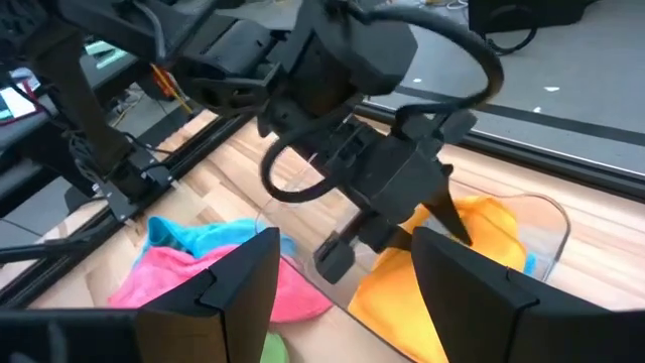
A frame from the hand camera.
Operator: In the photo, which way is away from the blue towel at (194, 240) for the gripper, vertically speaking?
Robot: Up
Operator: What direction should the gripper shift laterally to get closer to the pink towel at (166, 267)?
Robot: Left
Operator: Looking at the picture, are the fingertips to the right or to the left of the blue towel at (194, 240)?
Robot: Right
